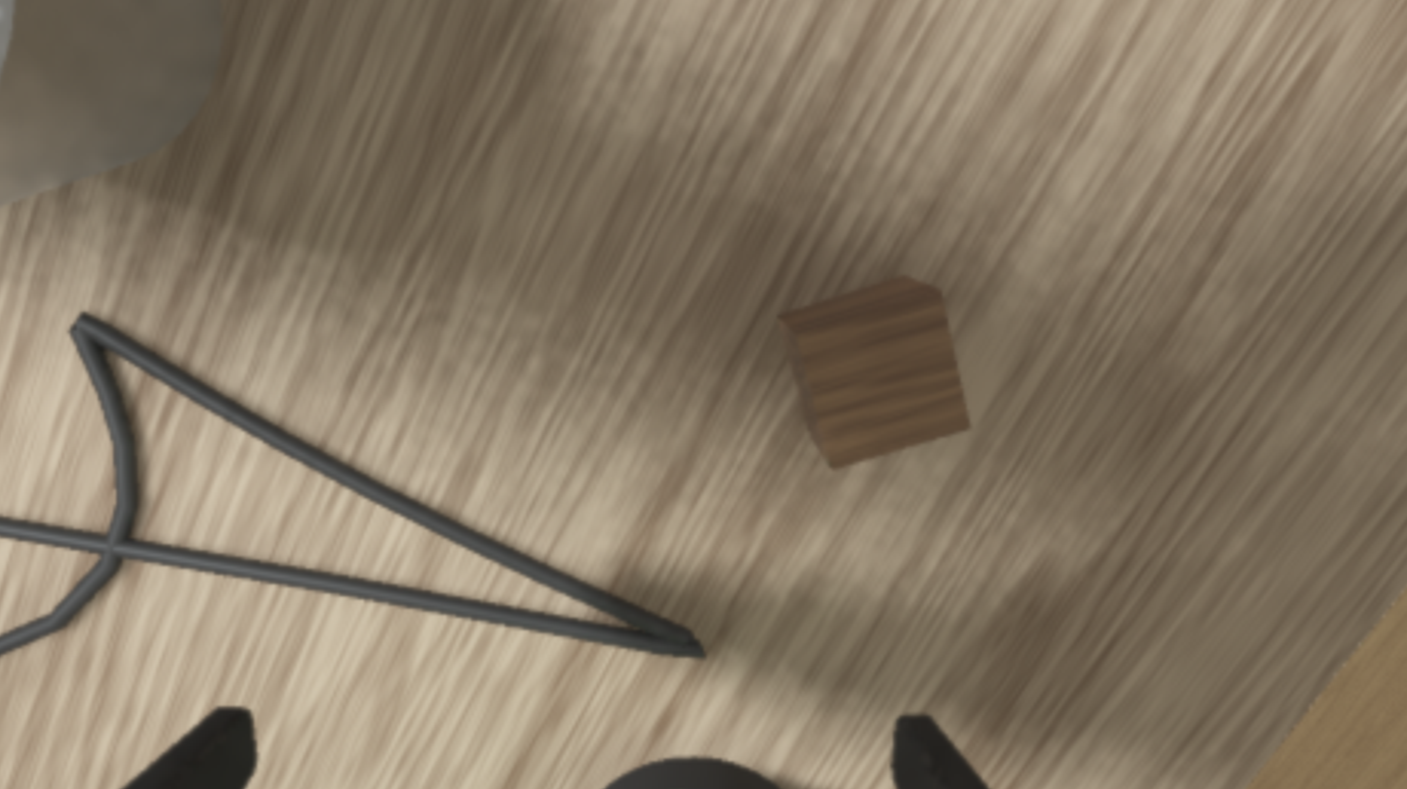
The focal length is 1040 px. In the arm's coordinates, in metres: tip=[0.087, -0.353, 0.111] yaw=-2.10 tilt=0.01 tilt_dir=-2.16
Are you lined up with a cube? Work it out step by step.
Cube: pixel (876, 371)
Where the gripper would land: (595, 530)
Gap right in the picture ≈ 0.053 m
Gap up in the picture ≈ 0.040 m
Picture right, in the arm's axes = (cos(yaw), sin(yaw)) = (cos(-2.10), sin(-2.10)) = (-0.505, -0.863)
Picture up, in the arm's axes = (-sin(yaw), cos(yaw)) = (0.863, -0.505)
Move = gap right × picture right + gap up × picture up = 0.053 × (-0.505, -0.863) + 0.040 × (0.863, -0.505) = (0.008, -0.066) m
Goal = tip + move = (0.087, -0.353) + (0.008, -0.066) = (0.095, -0.419) m
Length of the move = √(0.008² + (-0.066)²) = 0.066 m
Lined up (within 0.02 m)? 0.066 ≥ 0.02, so no
